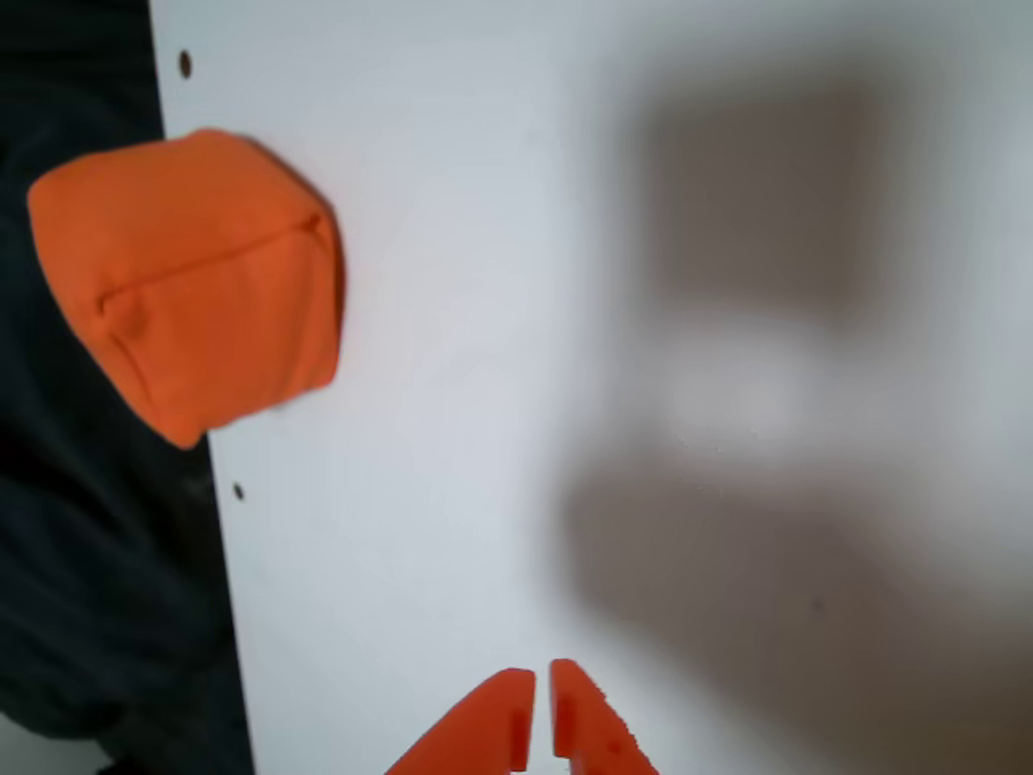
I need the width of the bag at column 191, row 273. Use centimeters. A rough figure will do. 7 cm
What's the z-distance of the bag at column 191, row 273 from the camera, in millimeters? 125 mm
